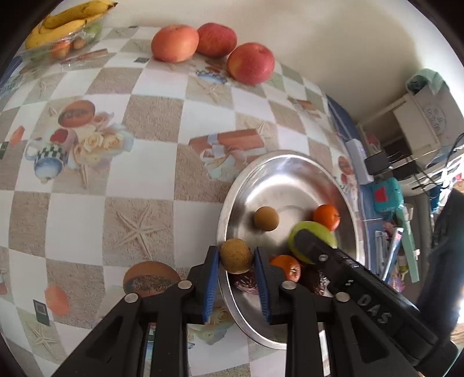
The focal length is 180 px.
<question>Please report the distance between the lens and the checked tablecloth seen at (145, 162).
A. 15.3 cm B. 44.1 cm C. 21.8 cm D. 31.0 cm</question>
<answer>A</answer>
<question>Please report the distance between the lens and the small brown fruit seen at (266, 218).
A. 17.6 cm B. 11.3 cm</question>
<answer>A</answer>
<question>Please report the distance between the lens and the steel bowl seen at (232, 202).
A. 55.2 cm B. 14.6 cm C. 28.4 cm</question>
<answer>B</answer>
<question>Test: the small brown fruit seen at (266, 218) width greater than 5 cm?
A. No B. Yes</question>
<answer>A</answer>
